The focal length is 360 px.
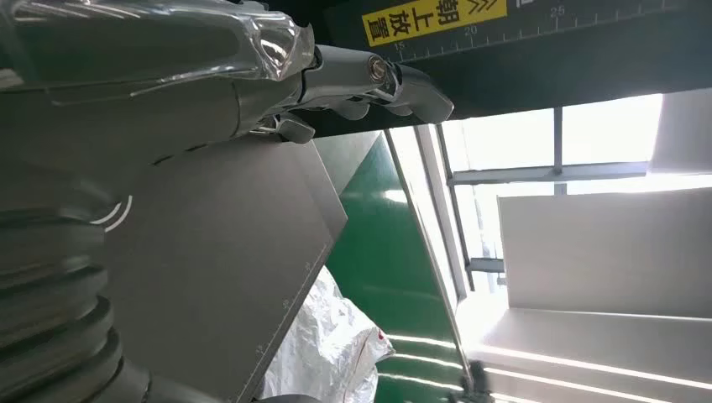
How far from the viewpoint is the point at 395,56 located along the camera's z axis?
22.0 cm
